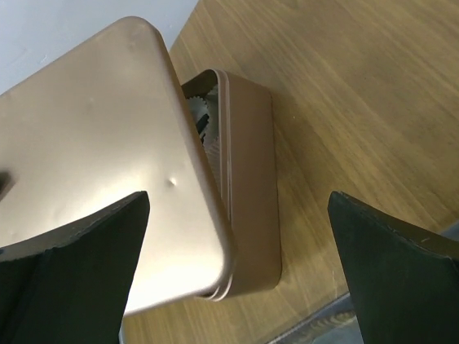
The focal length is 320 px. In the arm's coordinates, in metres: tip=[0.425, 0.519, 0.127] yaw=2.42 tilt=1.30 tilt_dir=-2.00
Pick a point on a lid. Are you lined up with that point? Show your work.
Lid: pixel (97, 130)
Spot straight below the gripper: (345, 203)
Offset right in the picture ≈ -0.092 m
Offset up in the picture ≈ 0.044 m
Picture right, in the arm's axes = (cos(yaw), sin(yaw)) = (cos(2.42), sin(2.42)) = (-0.751, 0.661)
Picture up, in the arm's axes = (-sin(yaw), cos(yaw)) = (-0.661, -0.751)
Move = offset right * picture right + offset up * picture up = -0.092 * (-0.751, 0.661) + 0.044 * (-0.661, -0.751) = (0.040, -0.094) m
Goal = tip + move = (0.425, 0.519) + (0.040, -0.094) = (0.465, 0.425) m
Distance to move = sqrt(0.040^2 + (-0.094)^2) = 0.102 m
Lined up (within 0.02 m)? 0.102 >= 0.02, so no
